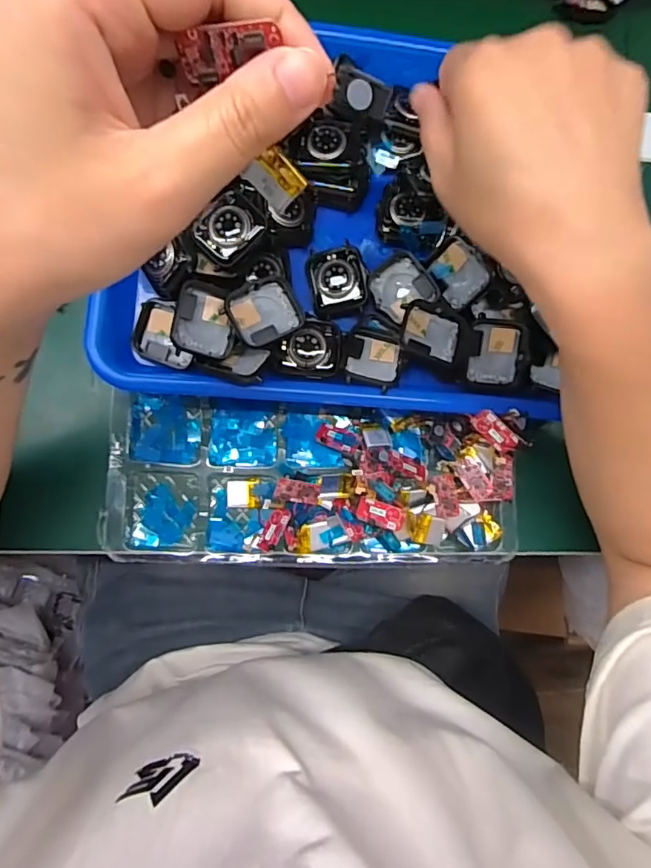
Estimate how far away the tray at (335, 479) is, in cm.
32.6
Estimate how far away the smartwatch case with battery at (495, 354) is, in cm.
32.2
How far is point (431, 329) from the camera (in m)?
0.319
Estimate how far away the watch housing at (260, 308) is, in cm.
30.8
